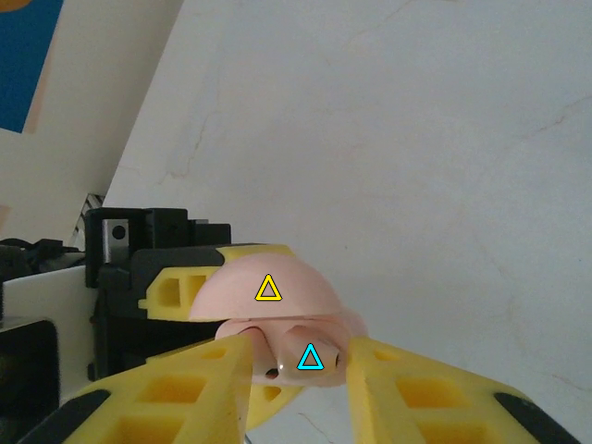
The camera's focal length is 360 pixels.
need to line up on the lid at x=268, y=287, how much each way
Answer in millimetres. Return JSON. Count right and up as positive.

{"right_mm": -8, "up_mm": 14}

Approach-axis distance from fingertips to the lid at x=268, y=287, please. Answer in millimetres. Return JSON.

{"value_mm": 9}

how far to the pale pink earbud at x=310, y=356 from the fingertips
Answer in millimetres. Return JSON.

{"value_mm": 5}

